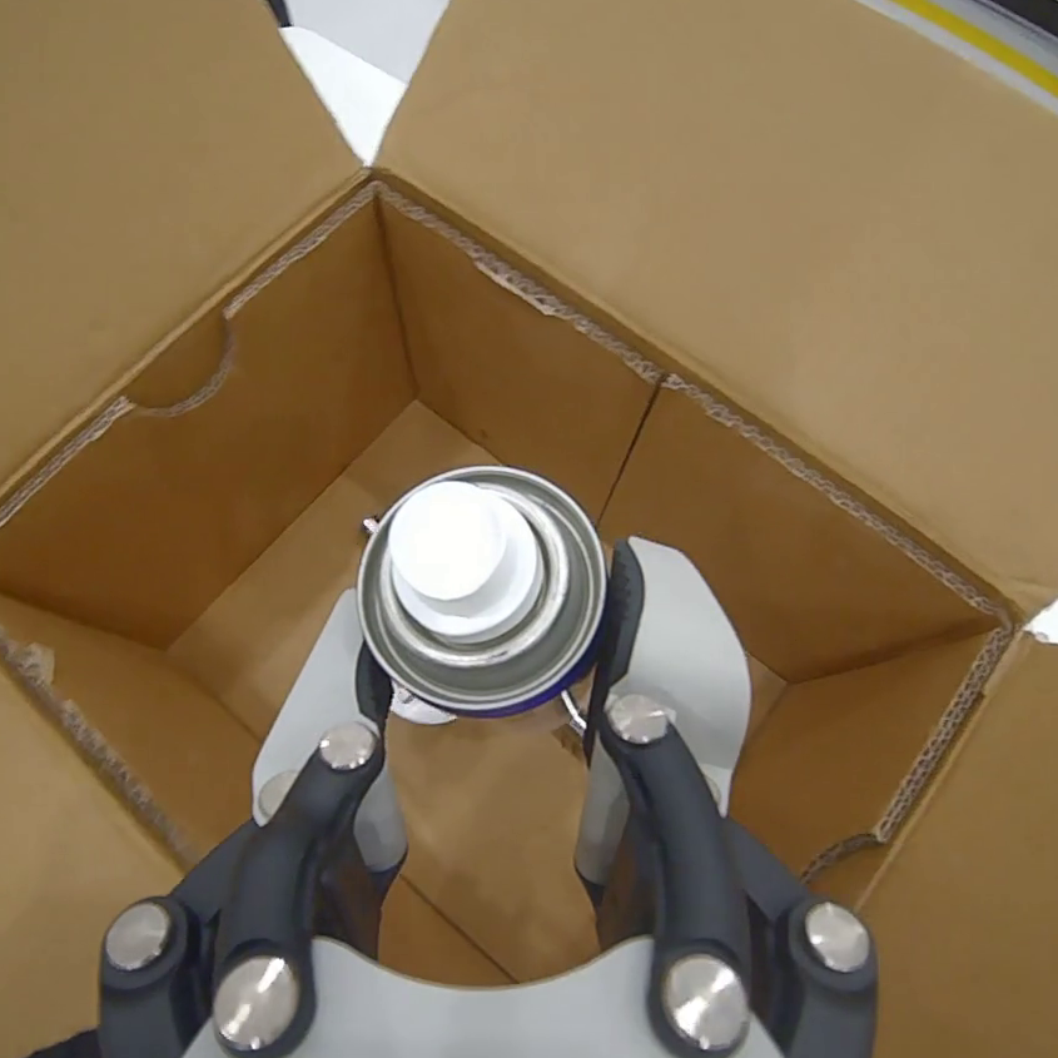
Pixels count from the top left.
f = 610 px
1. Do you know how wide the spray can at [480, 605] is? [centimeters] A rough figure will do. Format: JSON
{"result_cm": 4}
